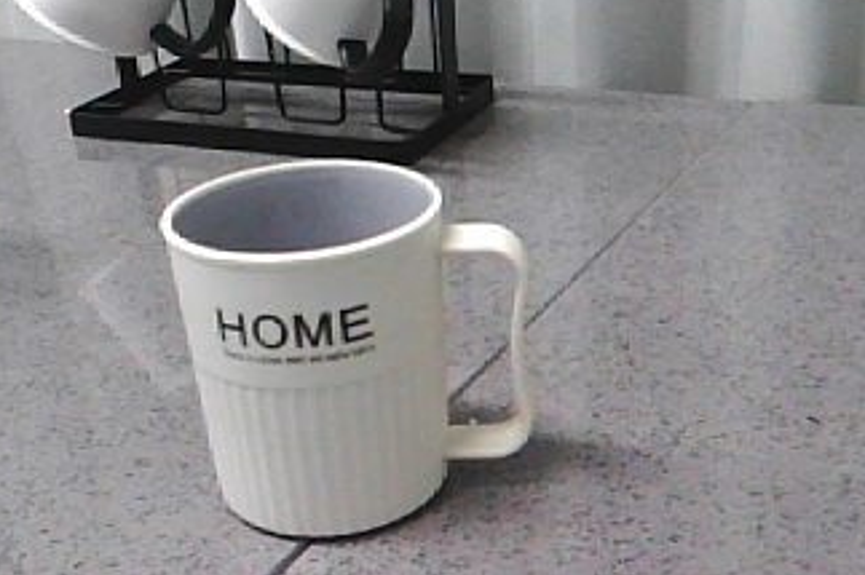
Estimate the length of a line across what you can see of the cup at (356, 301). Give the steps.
Physical size: about 11.4 cm
Edge pixels: (325, 161), (403, 513)
Size in the image = sqrt((403 - 325)^2 + (513 - 161)^2) = 361 px
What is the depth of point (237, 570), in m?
0.393
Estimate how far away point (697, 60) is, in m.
0.802
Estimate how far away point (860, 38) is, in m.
0.763
